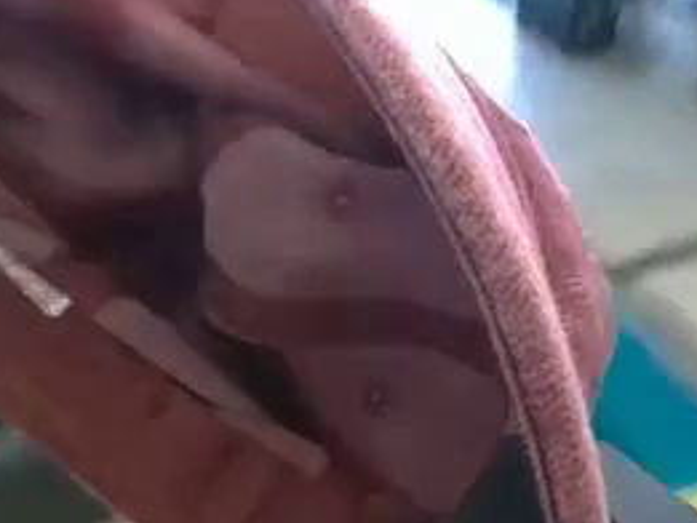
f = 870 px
closer: pixel (x=639, y=52) or pixel (x=174, y=481) = Pixel (x=174, y=481)
pixel (x=522, y=38)–pixel (x=639, y=52) distance = 54.9 cm
lens-to-pixel (x=522, y=38) distance = 379.7 cm
pixel (x=682, y=236) vs pixel (x=84, y=313) nearer = Pixel (x=84, y=313)
pixel (x=559, y=366) to pixel (x=682, y=236) dist = 267.0 cm
estimated depth of pixel (x=559, y=366) = 7.3 cm
